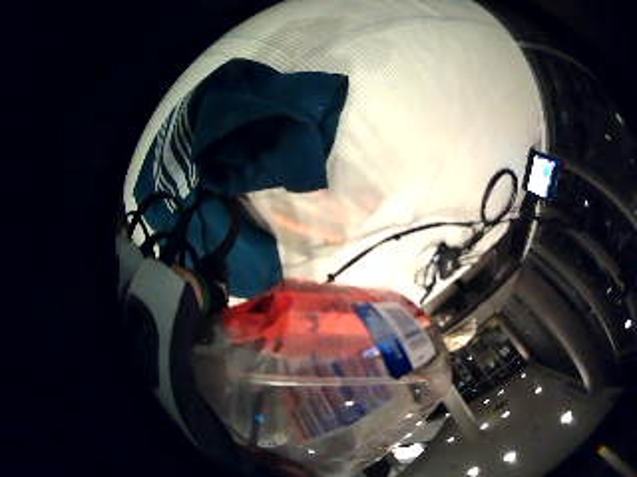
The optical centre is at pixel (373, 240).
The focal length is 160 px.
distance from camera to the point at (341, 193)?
20.8 centimeters

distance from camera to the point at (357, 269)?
29.5 centimeters

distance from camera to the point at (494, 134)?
20.7 centimeters

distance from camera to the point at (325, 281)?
28.8 centimeters

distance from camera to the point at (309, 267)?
26.0 centimeters

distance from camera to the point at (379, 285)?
34.0 centimeters

